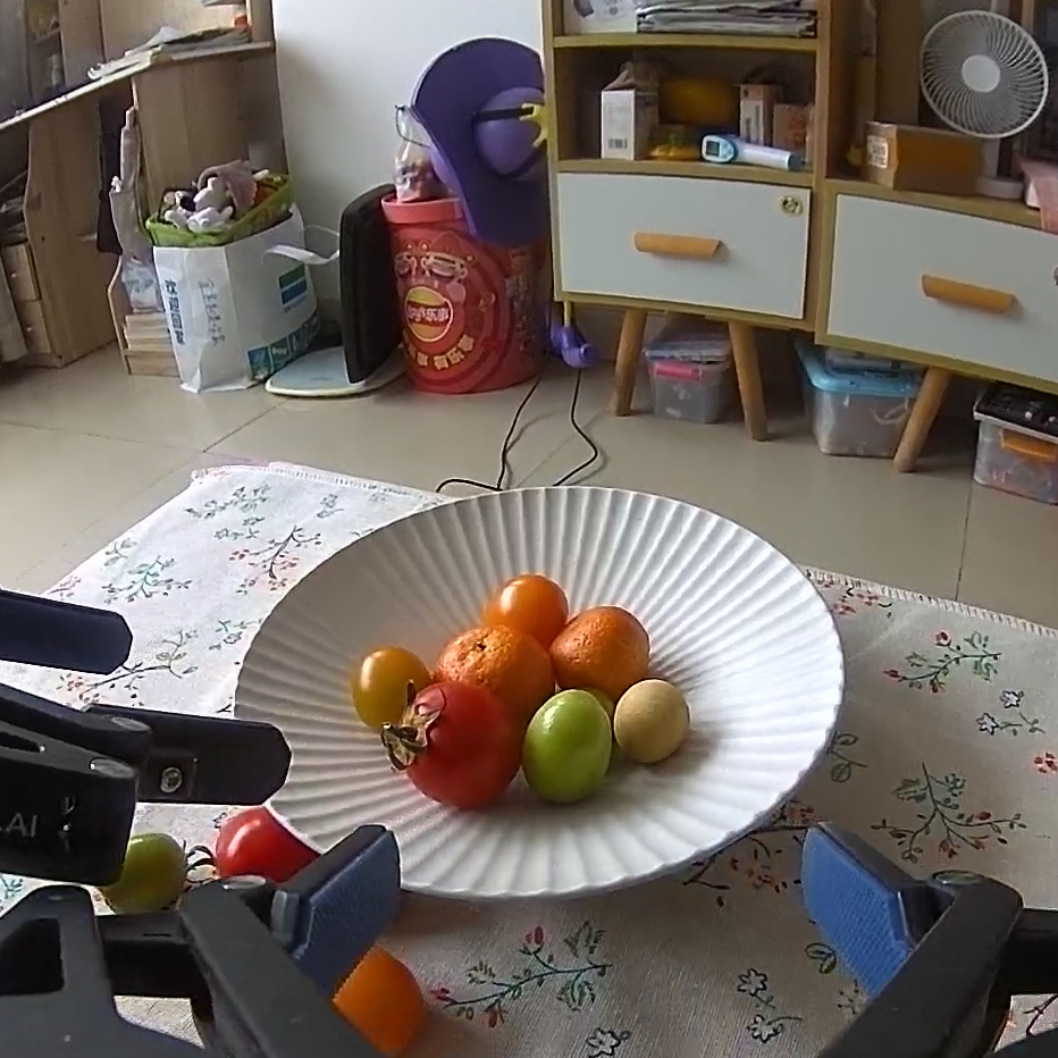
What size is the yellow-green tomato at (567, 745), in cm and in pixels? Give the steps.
Actual size ≈ 3.4 cm
Edge pixels: (567, 690), (567, 803)
Apparent size = 803 − 690 = 113 px
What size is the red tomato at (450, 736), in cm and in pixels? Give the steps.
Actual size ≈ 3.8 cm
Edge pixels: (414, 700), (504, 790)
Apparent size = √((504 − 414)² + (790 − 700)²) = 127 px
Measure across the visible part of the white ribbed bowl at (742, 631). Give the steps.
Actual size ≈ 20.4 cm
Edge pixels: (236, 712), (842, 674)
Apparent size = √((842 − 236)² + (712 − 674)²) = 607 px
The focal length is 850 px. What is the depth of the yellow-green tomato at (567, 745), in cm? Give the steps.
Depth = focal length × actual size ÷ apparent size = 850 × 3.4 ÷ 113 = 25.6 cm
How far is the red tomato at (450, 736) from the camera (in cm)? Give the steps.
Depth = focal length × actual size ÷ apparent size = 850 × 3.8 ÷ 127 = 25.4 cm
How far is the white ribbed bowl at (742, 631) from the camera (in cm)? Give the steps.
Depth = focal length × actual size ÷ apparent size = 850 × 20.4 ÷ 607 = 28.6 cm
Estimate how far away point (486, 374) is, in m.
1.37
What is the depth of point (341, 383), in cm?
142.4
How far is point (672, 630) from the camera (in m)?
0.33
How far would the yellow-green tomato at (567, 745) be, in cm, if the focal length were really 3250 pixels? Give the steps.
Depth = focal length × actual size ÷ apparent size = 3250 × 3.4 ÷ 113 = 97.8 cm
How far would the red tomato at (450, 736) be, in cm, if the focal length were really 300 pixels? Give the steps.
Depth = focal length × actual size ÷ apparent size = 300 × 3.8 ÷ 127 = 9.0 cm
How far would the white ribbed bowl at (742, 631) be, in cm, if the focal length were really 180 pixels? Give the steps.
Depth = focal length × actual size ÷ apparent size = 180 × 20.4 ÷ 607 = 6.0 cm
